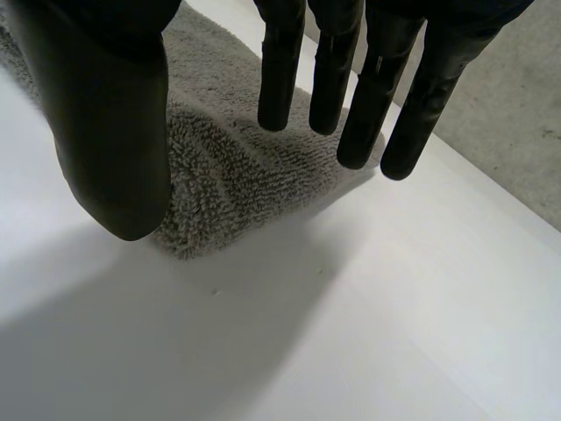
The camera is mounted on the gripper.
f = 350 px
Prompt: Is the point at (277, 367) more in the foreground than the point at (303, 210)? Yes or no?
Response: yes

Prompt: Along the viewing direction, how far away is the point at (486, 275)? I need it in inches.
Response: 10.9 inches

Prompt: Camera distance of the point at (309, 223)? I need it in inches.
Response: 7.9 inches

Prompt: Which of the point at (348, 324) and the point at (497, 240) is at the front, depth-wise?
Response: the point at (348, 324)

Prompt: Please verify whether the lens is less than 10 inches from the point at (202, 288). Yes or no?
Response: yes

